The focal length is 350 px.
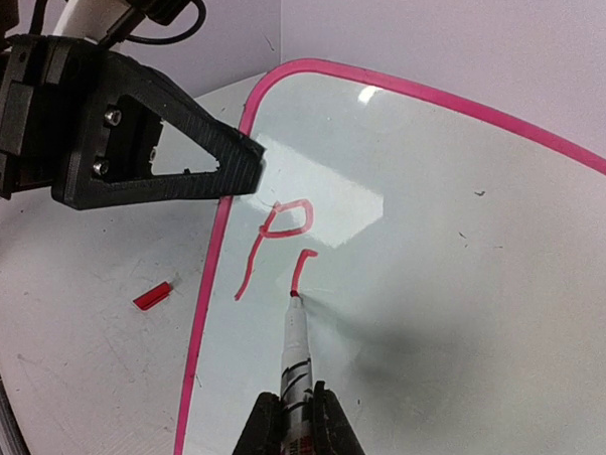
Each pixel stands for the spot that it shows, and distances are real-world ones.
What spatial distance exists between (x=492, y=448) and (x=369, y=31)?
2.256 feet

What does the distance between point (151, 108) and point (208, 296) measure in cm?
8.8

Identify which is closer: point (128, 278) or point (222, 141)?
point (222, 141)

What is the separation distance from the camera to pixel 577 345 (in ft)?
0.35

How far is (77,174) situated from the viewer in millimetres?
118

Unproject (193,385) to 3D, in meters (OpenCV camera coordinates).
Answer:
(-0.058, 0.085, 0.167)

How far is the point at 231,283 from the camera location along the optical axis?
0.498ft

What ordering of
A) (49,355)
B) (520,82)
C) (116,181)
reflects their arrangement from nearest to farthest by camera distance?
1. (116,181)
2. (49,355)
3. (520,82)

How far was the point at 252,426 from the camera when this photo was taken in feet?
0.25

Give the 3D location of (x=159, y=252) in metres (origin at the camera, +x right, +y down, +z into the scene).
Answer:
(-0.168, 0.029, 0.382)

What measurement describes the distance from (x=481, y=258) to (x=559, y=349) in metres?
0.06

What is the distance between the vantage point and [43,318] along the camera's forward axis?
30.6cm

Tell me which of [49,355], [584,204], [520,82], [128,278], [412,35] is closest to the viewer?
[584,204]

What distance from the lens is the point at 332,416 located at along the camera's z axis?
7.9 cm

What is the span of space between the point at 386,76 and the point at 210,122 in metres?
0.07

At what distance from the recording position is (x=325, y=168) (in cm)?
13.3

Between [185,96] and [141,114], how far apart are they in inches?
0.84

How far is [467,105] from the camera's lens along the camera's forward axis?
11.3cm

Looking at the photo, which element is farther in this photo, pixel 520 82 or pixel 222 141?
pixel 520 82

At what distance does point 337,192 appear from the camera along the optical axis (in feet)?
0.44

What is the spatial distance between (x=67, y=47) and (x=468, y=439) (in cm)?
23.0

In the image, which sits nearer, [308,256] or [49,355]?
[308,256]

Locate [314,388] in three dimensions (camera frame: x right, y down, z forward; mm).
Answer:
(3, 46, 92)
